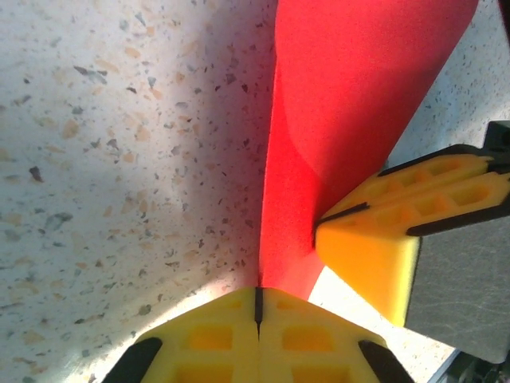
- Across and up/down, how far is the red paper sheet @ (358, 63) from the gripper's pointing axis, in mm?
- 37 millimetres to the right, 63 millimetres up
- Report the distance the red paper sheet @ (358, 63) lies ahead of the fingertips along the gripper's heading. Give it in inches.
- approx. 2.3 inches
